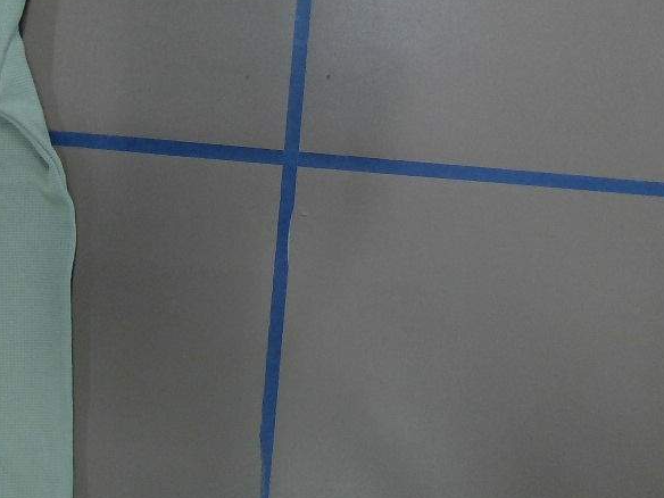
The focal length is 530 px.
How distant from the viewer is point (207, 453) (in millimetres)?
363

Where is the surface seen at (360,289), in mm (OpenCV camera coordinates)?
(20, 28, 363)

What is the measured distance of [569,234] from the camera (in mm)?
369

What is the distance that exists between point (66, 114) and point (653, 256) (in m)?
0.418

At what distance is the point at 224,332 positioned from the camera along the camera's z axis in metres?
0.360

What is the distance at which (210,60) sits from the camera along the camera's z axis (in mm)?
352

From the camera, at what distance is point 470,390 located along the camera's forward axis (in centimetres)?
37.1

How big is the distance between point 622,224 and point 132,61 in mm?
357

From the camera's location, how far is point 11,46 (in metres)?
0.337

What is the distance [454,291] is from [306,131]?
0.495ft

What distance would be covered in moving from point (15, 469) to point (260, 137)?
0.277 m

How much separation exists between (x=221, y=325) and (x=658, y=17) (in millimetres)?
374

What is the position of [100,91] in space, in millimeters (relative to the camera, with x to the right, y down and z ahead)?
(-155, -105, 350)

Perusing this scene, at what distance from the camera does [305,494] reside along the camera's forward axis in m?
0.368

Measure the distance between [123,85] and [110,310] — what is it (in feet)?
0.497

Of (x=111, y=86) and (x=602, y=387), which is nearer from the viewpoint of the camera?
(x=111, y=86)

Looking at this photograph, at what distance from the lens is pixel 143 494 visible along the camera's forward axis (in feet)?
1.190

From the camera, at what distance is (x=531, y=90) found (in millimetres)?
362

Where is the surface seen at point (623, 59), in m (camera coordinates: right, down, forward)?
(0.205, -0.133, 0.364)
